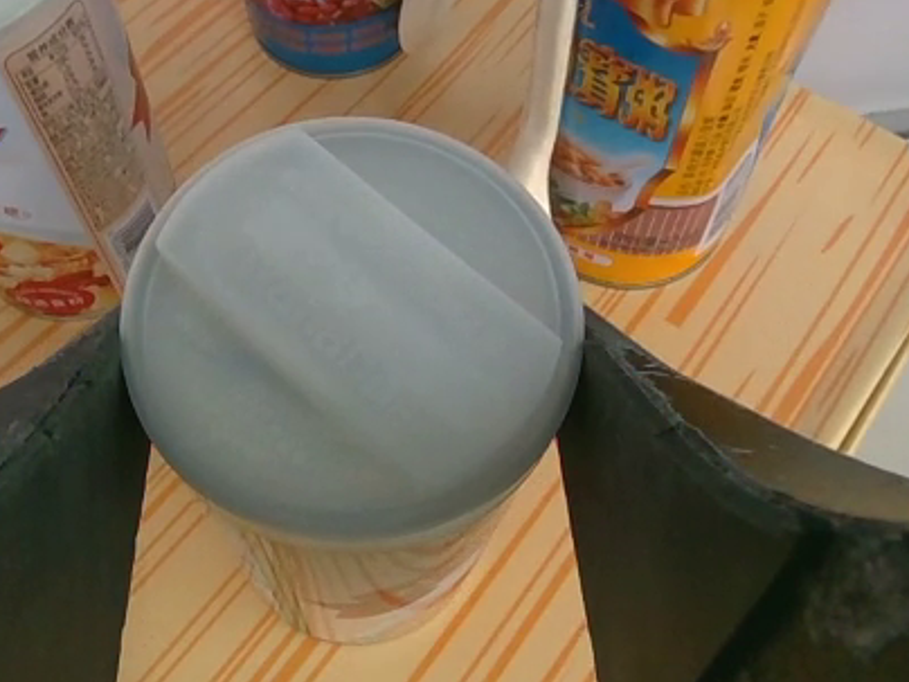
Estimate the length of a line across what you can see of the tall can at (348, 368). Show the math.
True size ≈ 6.4 cm
Edge pixels: (191, 489), (547, 217)
Apparent size = √((547 − 191)² + (489 − 217)²) = 448 px
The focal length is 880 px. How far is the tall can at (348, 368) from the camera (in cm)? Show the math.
Depth = focal length × true size / apparent size = 880 × 6.4 / 448 = 12.6 cm
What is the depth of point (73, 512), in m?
0.10
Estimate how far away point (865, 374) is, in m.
0.24
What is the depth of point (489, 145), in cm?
28.9
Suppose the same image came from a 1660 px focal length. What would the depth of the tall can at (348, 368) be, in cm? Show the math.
Depth = focal length × true size / apparent size = 1660 × 6.4 / 448 = 23.7 cm
